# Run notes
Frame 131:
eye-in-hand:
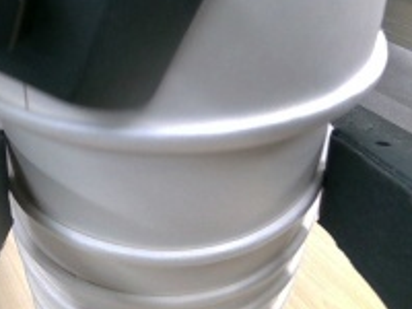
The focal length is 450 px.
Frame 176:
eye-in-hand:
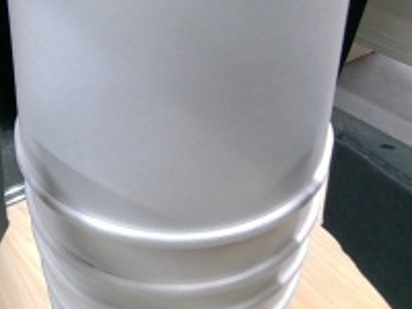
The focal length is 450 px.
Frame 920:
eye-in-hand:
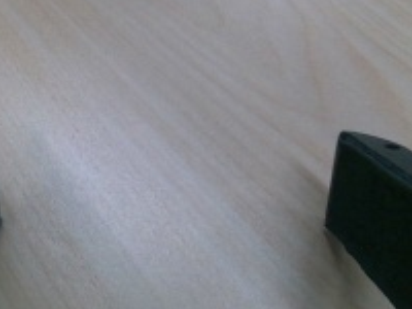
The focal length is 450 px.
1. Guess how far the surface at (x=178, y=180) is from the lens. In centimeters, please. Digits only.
11.1
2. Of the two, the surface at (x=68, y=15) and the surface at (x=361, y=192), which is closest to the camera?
surface at (x=361, y=192)
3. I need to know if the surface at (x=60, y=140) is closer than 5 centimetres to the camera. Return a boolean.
False
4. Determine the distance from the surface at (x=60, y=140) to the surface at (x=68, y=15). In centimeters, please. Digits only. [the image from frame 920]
4.3
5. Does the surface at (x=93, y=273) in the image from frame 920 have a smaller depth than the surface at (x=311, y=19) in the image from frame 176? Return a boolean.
False
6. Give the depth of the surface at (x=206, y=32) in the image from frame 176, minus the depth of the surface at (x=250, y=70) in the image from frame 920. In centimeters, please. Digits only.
-6.6
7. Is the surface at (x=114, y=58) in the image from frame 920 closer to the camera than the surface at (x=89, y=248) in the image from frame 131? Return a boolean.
False
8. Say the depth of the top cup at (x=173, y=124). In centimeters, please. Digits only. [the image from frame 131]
6.1
